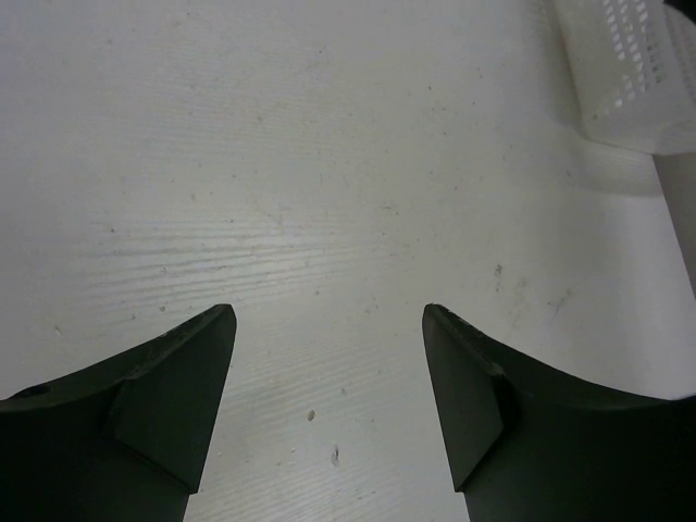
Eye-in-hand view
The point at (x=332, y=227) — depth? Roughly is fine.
Maybe 27 centimetres.
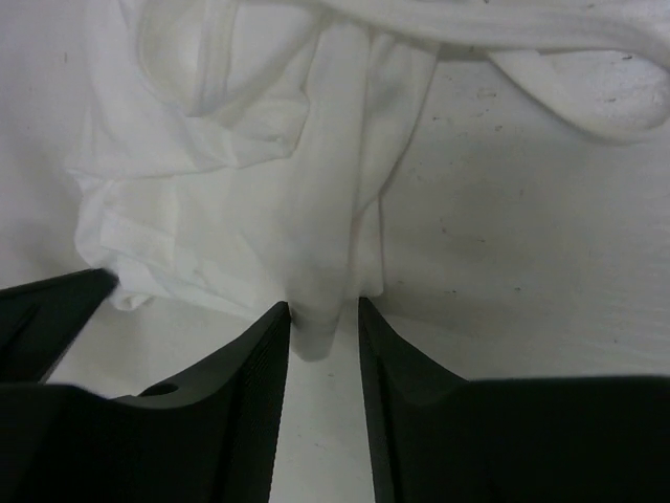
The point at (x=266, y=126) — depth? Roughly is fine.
Maybe 14 centimetres.
